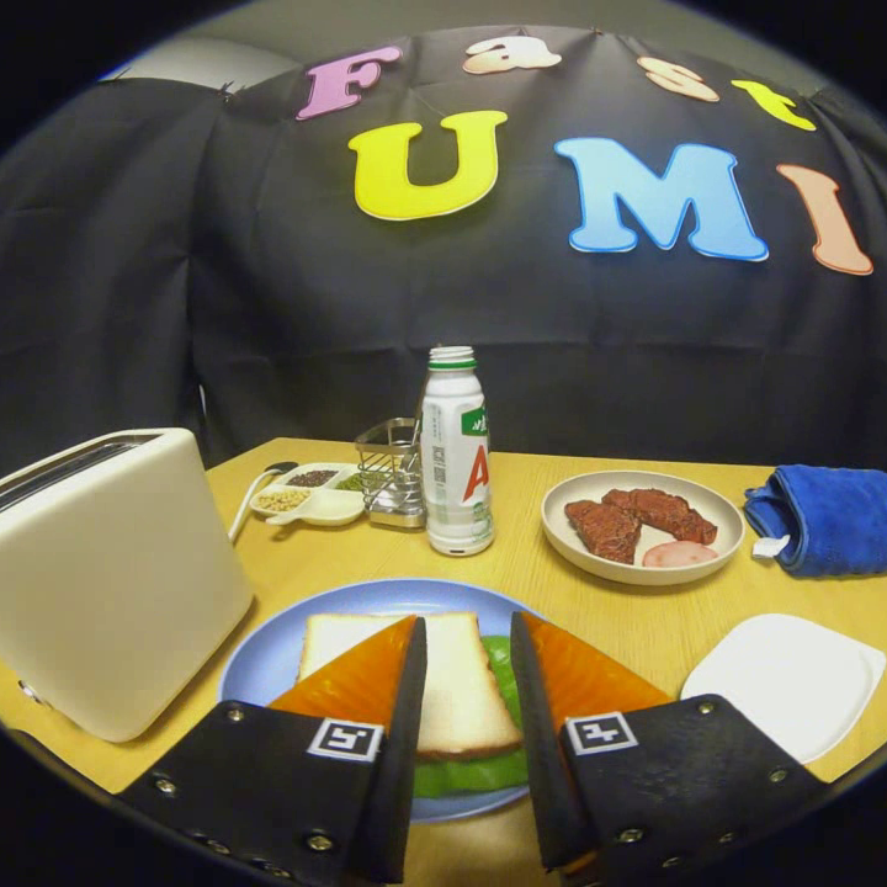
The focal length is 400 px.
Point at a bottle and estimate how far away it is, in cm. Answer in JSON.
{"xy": [452, 445], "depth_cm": 32.5}
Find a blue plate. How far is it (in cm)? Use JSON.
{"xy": [260, 669], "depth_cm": 18.9}
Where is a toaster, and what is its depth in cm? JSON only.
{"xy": [145, 593], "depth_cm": 16.0}
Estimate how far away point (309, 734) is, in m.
0.060
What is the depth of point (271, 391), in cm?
76.1
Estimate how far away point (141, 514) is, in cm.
16.7
